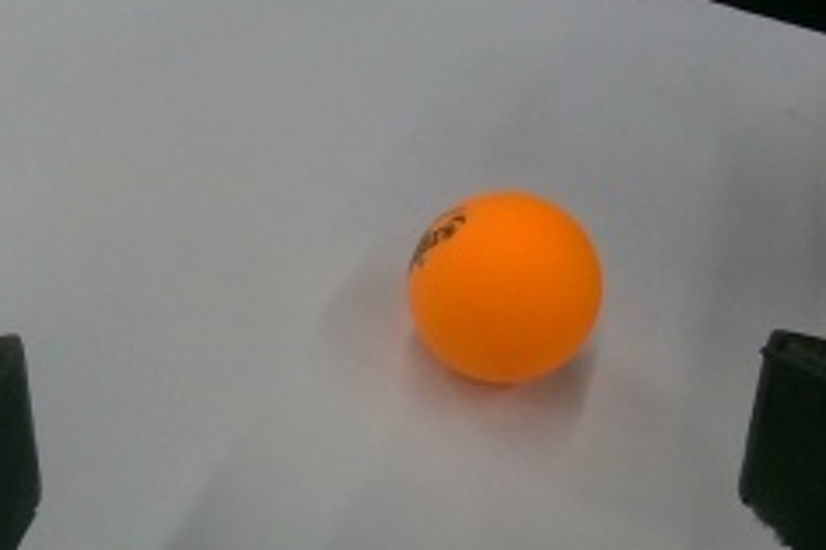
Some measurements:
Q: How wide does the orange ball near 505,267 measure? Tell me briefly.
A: roughly 3.8 cm
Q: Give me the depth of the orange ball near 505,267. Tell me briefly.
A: Maybe 14.5 cm.
